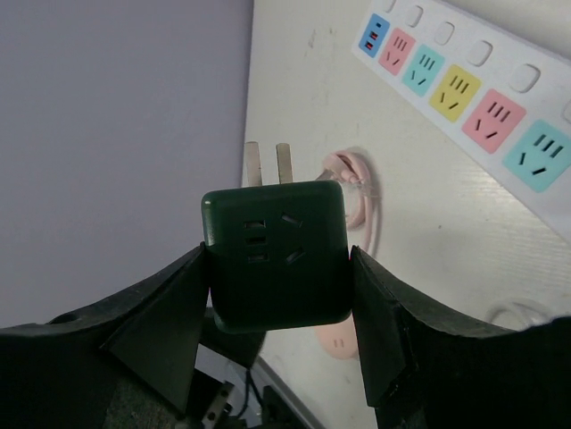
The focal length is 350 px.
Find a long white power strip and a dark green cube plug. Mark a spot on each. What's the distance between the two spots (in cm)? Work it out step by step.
Long white power strip: pixel (491, 88), depth ≈ 24.1 cm
Dark green cube plug: pixel (278, 273), depth ≈ 13.4 cm
Gap across the image ≈ 18.0 cm
Depth gap = 24.1 - 13.4 = 10.7 cm
Distance = √(gap across the image² + depth gap²) = √(18.0² + 10.7²) = 20.9 cm
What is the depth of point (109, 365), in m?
0.069
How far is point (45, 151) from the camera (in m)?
0.577
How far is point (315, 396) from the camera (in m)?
0.470
